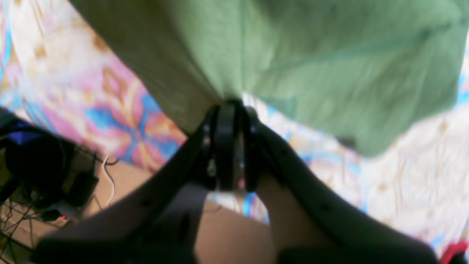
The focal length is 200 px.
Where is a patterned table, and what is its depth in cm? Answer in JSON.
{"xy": [128, 121], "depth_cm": 11.1}
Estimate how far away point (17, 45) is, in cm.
9.4
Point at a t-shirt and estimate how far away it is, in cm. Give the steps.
Position in the image: (311, 55)
Opposite edges: (139, 78), (458, 78)
Size in the image = 458 - 139 = 319 px
Real size: about 17.1 cm
Depth = focal length * real size / size in the image = 200 * 17.1 / 319 = 10.7 cm
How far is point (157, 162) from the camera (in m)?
0.122
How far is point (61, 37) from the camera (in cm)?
9.4
